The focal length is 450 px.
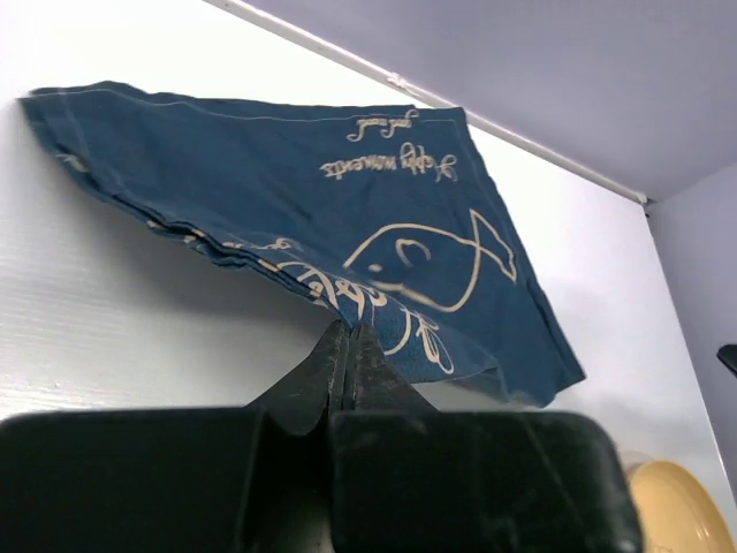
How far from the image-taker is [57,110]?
1.046 ft

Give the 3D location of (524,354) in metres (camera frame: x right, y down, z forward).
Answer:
(0.160, 0.075, 0.471)

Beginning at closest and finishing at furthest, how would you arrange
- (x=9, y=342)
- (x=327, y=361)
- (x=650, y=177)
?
(x=327, y=361)
(x=9, y=342)
(x=650, y=177)

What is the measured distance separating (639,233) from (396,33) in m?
0.514

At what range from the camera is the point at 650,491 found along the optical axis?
484 millimetres

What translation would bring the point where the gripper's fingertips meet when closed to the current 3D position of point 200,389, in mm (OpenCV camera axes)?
(-110, 56, 154)

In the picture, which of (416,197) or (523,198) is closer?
(416,197)

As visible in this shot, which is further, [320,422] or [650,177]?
[650,177]

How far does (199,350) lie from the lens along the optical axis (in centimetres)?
31.2

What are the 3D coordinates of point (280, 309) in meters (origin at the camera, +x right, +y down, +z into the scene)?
(-0.072, 0.021, 0.355)

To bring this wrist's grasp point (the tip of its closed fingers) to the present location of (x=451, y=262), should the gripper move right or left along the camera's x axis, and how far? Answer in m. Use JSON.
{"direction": "right", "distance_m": 0.090}

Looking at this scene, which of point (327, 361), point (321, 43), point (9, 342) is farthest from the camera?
point (321, 43)

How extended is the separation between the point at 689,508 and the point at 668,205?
0.522m

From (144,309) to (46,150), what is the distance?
0.133 m

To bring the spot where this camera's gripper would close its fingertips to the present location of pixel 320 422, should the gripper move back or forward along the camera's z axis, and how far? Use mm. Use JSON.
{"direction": "back", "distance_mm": 80}

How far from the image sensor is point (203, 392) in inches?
11.96

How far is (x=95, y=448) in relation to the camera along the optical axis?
0.108 feet

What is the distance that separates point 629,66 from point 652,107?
0.300 feet

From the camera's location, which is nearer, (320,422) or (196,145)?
(320,422)

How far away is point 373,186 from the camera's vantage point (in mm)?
465

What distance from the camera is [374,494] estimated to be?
3.1 centimetres

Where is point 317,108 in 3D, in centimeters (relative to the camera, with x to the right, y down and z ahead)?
(-5.7, -18.1, 46.7)

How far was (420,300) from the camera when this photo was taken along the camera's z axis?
1.418 ft

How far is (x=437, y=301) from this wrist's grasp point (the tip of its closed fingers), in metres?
0.301

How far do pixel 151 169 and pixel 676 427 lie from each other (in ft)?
2.192

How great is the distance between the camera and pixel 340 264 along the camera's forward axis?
393 millimetres

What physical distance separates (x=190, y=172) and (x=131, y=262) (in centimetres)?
8.7
